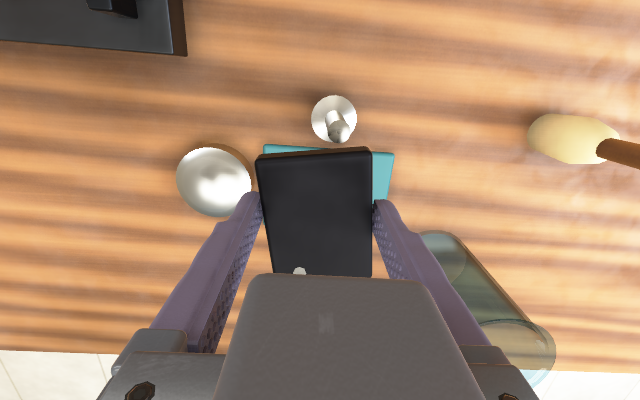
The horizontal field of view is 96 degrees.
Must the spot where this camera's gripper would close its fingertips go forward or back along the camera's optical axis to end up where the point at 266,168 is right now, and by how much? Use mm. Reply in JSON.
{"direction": "back", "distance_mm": 25}

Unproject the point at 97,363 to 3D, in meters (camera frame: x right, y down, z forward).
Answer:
(-1.175, 0.863, 1.519)

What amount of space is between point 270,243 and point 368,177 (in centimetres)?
6.5

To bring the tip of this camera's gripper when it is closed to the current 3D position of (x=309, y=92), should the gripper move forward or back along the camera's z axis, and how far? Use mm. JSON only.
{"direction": "forward", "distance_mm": 95}

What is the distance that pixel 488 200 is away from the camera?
31.1 cm

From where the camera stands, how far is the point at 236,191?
278 millimetres

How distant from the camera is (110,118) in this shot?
27.0 centimetres

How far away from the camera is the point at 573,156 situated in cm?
23.8

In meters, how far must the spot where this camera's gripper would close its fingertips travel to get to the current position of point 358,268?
0.043

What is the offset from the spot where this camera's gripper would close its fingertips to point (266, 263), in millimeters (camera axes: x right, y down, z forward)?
(-62, 70, 171)

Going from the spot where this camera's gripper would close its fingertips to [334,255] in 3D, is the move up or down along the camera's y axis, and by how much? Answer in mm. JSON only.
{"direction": "down", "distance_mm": 27}

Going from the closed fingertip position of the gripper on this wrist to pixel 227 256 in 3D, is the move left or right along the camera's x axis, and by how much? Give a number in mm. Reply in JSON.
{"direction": "left", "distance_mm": 33}

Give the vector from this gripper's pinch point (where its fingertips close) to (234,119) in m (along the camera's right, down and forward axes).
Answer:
(-0.080, -0.081, 0.104)

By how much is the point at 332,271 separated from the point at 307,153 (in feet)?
0.235

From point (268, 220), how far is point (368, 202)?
55mm

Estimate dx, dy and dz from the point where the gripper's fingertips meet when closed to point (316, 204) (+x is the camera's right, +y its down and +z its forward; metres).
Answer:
(-0.001, -0.003, -0.016)

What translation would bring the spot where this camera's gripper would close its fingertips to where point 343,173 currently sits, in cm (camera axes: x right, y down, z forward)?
(1.3, -1.8, -2.3)

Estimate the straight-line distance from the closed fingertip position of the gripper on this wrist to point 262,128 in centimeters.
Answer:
14.1

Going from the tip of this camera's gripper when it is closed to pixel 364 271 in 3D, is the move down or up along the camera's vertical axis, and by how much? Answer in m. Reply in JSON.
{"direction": "down", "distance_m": 0.037}

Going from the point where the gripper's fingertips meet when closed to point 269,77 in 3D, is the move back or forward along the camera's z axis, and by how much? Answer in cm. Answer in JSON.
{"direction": "forward", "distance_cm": 8.9}
